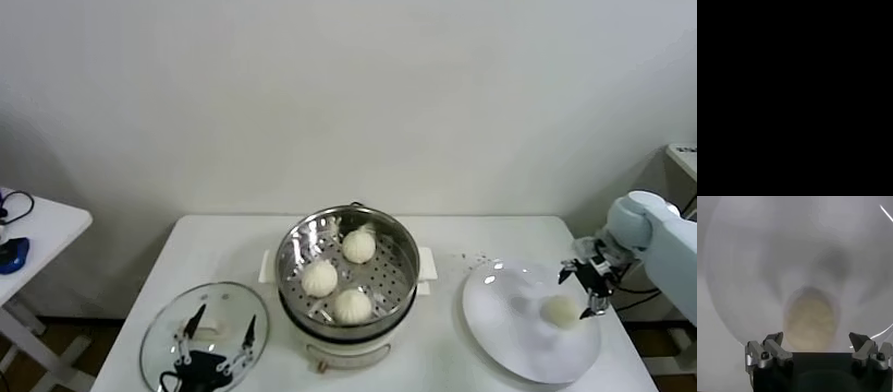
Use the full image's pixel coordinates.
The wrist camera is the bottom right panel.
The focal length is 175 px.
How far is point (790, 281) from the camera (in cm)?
27.7
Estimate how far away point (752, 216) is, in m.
0.256
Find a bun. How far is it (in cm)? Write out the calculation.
Position in the image: (810, 320)
Endpoints: (789, 313), (833, 335)
Size in the image = sqrt((833 - 789)**2 + (335 - 313)**2) = 49 px
Actual size ~ 8.1 cm
Depth = focal length * actual size / size in the image = 175 * 8.1 / 49 = 28.9 cm
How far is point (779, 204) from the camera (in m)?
0.259
